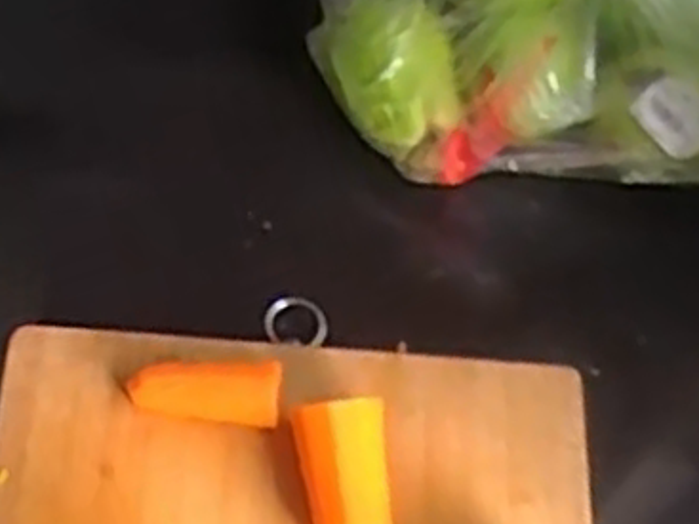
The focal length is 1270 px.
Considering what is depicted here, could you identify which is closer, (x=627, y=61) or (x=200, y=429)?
(x=200, y=429)

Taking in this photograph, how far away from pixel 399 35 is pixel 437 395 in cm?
18.0

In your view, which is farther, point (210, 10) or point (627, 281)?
point (210, 10)

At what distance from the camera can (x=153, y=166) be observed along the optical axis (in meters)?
1.555

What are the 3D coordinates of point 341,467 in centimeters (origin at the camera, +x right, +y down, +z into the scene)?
(-0.4, 8.6, 53.7)

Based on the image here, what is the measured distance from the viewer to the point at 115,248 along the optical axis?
162.4 cm

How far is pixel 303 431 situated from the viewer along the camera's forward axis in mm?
548

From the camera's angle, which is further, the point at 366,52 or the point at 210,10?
the point at 210,10

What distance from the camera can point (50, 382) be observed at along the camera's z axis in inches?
22.73

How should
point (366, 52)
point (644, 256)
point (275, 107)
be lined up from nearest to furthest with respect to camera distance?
point (366, 52)
point (644, 256)
point (275, 107)

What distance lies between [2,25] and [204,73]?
0.256 m

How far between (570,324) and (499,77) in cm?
28.7

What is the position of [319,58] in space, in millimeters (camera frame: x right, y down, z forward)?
(-16, -106, 657)

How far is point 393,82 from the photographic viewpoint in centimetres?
63.9

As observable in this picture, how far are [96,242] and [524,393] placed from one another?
109.1 cm

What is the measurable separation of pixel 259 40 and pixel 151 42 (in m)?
0.130

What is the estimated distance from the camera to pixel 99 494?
0.566 meters

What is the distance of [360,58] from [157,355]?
18.2 centimetres

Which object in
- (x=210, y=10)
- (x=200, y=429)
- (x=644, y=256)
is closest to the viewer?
(x=200, y=429)

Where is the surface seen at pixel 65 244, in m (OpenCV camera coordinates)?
(-0.364, -0.022, 1.598)

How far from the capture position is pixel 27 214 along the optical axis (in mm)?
1553

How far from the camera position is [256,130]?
1.564m

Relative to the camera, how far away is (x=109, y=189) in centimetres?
156.3
